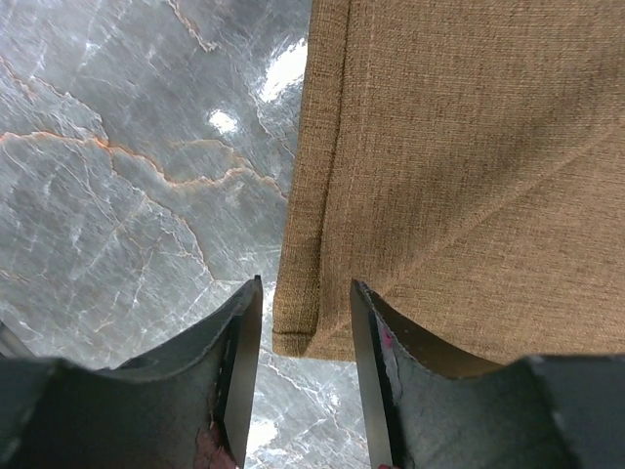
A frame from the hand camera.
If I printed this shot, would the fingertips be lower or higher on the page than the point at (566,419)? higher
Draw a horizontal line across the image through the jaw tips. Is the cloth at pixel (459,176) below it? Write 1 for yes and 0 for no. 0
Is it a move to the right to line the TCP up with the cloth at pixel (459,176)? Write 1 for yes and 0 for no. 1
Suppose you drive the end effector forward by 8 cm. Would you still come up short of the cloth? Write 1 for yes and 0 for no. 0
